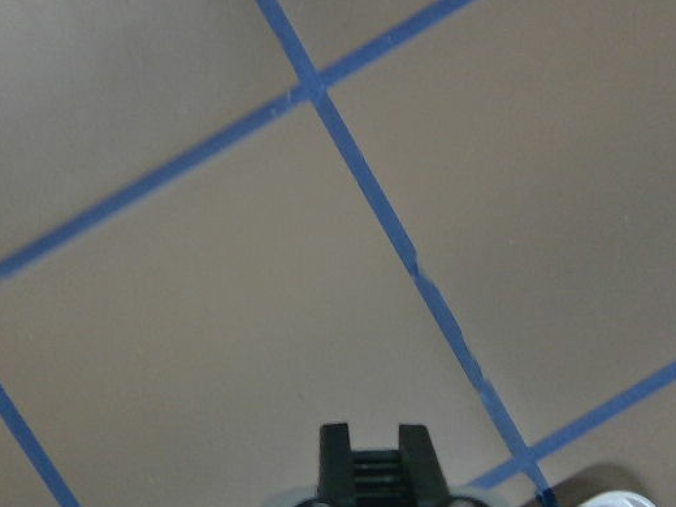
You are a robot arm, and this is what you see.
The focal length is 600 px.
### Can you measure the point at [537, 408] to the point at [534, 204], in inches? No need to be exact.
5

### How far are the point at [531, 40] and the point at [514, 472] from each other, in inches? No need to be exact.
10

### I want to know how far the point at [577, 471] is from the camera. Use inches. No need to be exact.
14

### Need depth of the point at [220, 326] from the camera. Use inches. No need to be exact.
13

